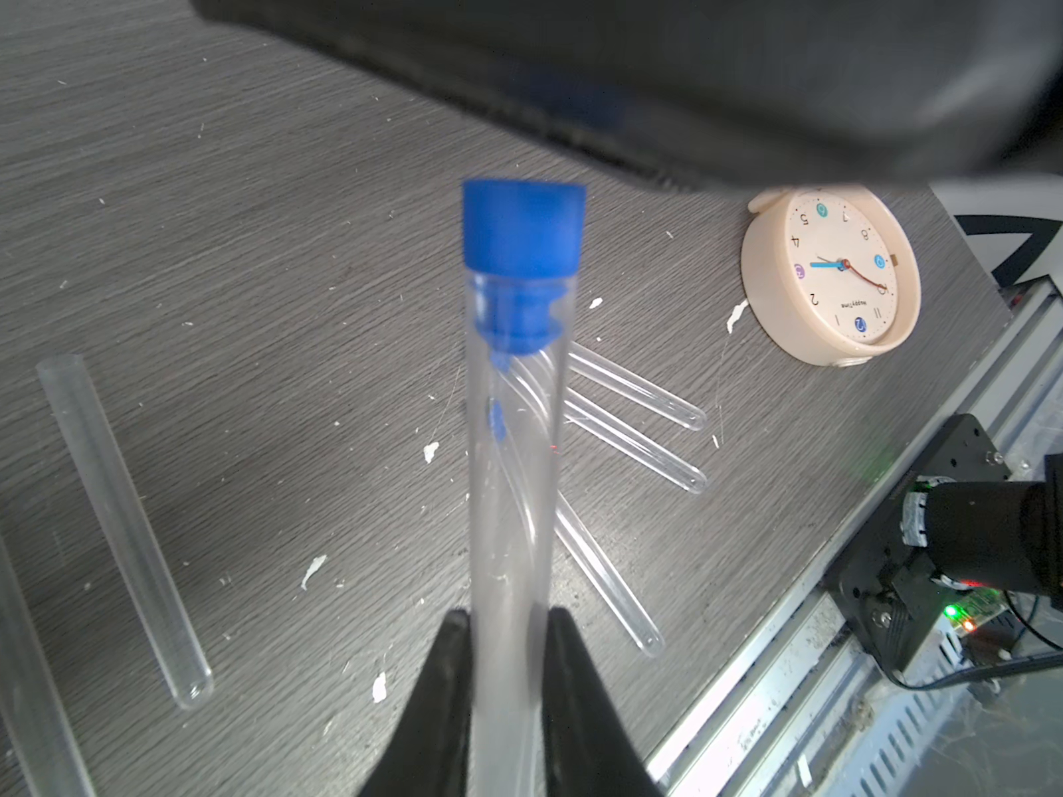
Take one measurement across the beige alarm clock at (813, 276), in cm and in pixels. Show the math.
Physical size ~ 13.0 cm
Edge pixels: (742, 280), (917, 272)
Size in the image = sqrt((917 - 742)**2 + (280 - 272)**2) = 175 px
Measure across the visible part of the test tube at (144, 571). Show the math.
Physical size ~ 15.4 cm
Edge pixels: (56, 357), (199, 704)
Size in the image = sqrt((199 - 56)**2 + (704 - 357)**2) = 375 px
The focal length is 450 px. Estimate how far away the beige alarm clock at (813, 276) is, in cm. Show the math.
Distance = focal length * physical size / size in the image = 450 * 13.0 / 175 = 33.4 cm
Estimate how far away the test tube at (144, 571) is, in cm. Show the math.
Distance = focal length * physical size / size in the image = 450 * 15.4 / 375 = 18.5 cm
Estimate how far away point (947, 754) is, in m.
0.283
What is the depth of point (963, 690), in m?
0.296
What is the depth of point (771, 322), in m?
0.310
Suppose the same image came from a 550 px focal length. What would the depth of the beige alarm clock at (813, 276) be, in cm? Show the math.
Distance = focal length * physical size / size in the image = 550 * 13.0 / 175 = 40.9 cm
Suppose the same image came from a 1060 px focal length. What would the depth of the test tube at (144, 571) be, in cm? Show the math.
Distance = focal length * physical size / size in the image = 1060 * 15.4 / 375 = 43.5 cm
